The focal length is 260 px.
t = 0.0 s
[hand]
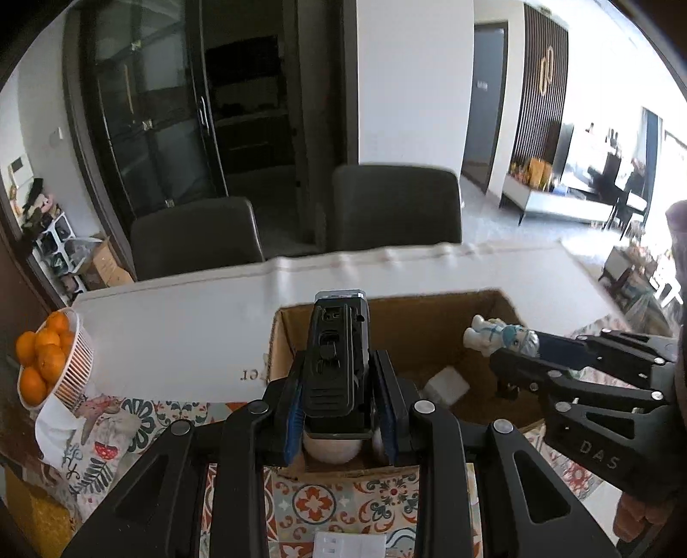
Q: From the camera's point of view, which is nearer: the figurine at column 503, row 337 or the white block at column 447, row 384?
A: The figurine is in front.
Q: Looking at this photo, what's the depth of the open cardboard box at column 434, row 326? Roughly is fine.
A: The camera is 28 cm from the open cardboard box at column 434, row 326.
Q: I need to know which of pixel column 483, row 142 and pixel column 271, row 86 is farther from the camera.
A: Pixel column 483, row 142 is further.
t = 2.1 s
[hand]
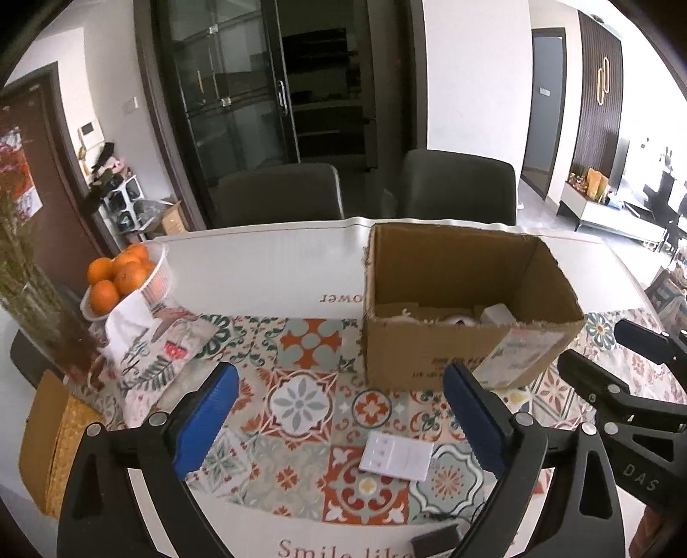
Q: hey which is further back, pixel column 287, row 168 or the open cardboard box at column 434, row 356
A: Pixel column 287, row 168 is further away.
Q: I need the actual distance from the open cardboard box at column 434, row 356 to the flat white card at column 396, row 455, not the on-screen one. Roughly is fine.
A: Just about 12 cm.
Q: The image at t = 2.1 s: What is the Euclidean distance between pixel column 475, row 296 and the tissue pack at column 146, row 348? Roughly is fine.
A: About 51 cm apart.
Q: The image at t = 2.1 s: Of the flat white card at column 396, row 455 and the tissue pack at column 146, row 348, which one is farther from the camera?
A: the tissue pack
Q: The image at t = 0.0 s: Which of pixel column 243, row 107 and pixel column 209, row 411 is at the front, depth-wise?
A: Pixel column 209, row 411 is closest.
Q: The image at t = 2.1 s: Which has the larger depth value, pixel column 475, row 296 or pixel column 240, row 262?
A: Pixel column 240, row 262, I'd say.
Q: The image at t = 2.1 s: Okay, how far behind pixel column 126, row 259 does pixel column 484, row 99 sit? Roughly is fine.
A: Roughly 51 cm.
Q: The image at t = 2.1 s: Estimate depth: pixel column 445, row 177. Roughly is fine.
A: 69 cm from the camera.
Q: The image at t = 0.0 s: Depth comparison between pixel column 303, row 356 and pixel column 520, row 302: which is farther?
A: pixel column 520, row 302
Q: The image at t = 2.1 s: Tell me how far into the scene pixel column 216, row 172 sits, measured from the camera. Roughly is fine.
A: It's 148 cm away.
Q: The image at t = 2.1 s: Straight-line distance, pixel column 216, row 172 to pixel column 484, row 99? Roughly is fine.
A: approx 167 cm
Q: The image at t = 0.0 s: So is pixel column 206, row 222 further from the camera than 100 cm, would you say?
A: No
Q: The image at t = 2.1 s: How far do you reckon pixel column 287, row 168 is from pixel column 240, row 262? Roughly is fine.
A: Best guess: 29 cm.
